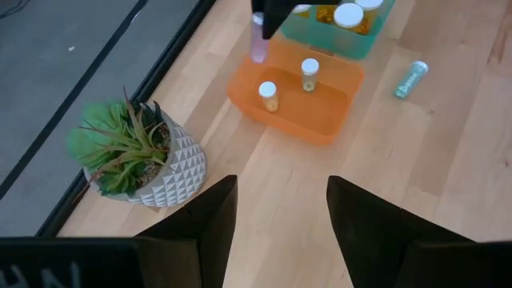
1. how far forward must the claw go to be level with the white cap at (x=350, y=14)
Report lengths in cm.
About 37cm along the axis.
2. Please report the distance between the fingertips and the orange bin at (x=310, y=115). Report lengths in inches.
roughly 14in
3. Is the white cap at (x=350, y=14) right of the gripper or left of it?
Right for the white cap at (x=350, y=14).
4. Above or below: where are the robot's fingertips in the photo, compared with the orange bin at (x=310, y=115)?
The robot's fingertips appear below the orange bin at (x=310, y=115) in the photo.
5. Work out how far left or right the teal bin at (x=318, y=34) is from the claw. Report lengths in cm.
Probably 9cm to the right.
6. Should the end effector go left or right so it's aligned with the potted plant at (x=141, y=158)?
It's left for the potted plant at (x=141, y=158).
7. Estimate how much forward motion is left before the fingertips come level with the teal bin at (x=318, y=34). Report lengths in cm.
That'd be 40cm.
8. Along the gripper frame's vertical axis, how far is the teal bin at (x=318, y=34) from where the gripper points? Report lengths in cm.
The up/down offset of the teal bin at (x=318, y=34) from the tool axis, in the gripper frame, is 9cm up.
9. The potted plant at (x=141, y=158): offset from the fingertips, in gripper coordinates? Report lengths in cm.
Move the gripper 15cm to the left, 6cm down and 18cm forward.
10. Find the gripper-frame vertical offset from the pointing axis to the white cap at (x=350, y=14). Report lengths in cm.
The gripper's vertical error to the white cap at (x=350, y=14), expressed in its own frame, is 11cm up.
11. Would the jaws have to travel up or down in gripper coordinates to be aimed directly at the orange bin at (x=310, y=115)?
In the tool frame, pointing straight at the orange bin at (x=310, y=115) requires the gripper to move down.
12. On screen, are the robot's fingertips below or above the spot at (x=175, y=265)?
The robot's fingertips appear above the spot at (x=175, y=265) in the frame.
